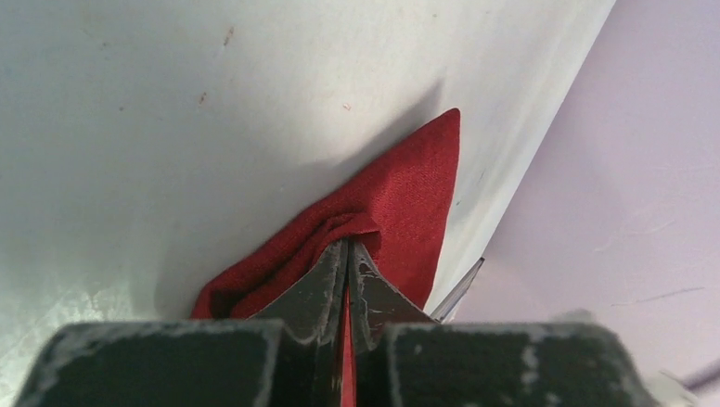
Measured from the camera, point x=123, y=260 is 9.1 cm away.
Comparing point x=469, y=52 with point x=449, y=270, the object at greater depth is point x=449, y=270.
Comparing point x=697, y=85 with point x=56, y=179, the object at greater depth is point x=697, y=85.
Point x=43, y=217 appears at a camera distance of 7.1 cm.
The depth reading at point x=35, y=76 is 6.0 cm.
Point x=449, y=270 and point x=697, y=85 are 42.5 cm apart.
